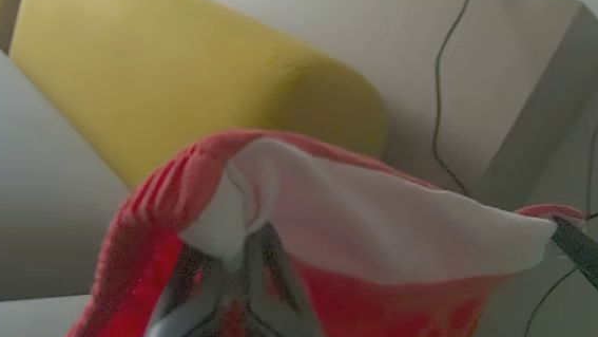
### distance from camera to the yellow backrest at column 186, row 62?
Options: 0.90 m | 0.61 m
0.90 m

### From this vantage point, how far off is point column 481, row 26?
Options: 0.91 m | 1.98 m
0.91 m

### Say the depth of point column 54, row 152.
Options: 0.83 m | 1.48 m
0.83 m

### depth of point column 89, row 93
Options: 1.09 m | 1.84 m
1.09 m

